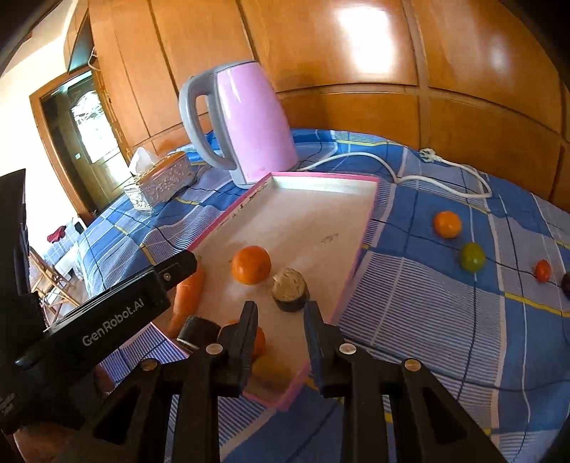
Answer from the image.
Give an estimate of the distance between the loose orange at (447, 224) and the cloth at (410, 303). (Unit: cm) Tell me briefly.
About 11.7 centimetres, straight-line.
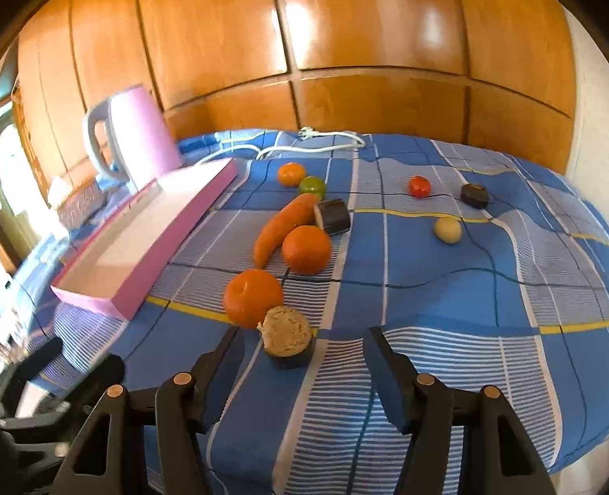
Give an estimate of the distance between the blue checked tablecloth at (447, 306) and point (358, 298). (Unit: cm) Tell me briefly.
About 6.6 centimetres, straight-line.
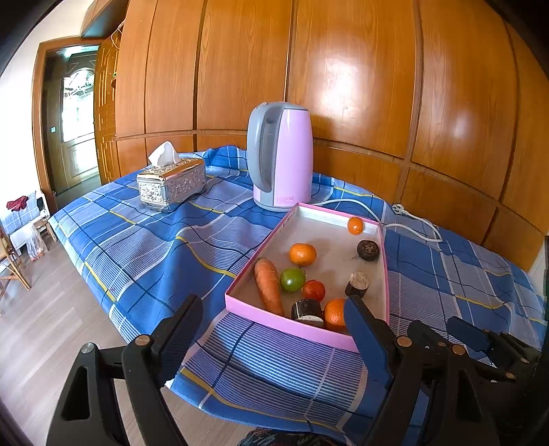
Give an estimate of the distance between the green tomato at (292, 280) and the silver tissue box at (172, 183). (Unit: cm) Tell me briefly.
About 37.0 centimetres, straight-line.
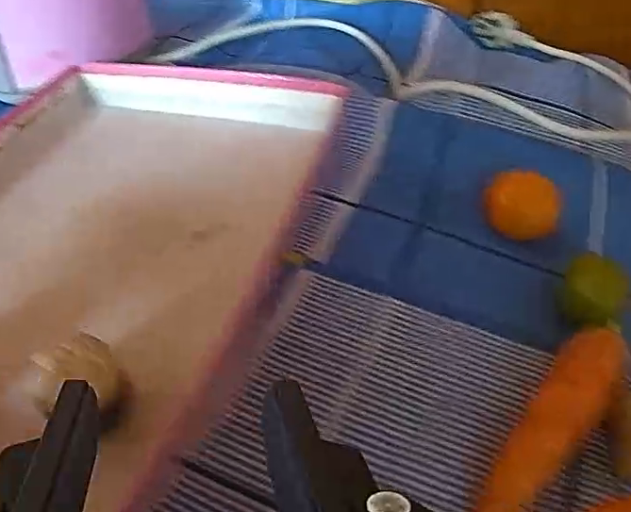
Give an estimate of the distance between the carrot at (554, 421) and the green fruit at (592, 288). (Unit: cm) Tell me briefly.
About 7.1 centimetres, straight-line.
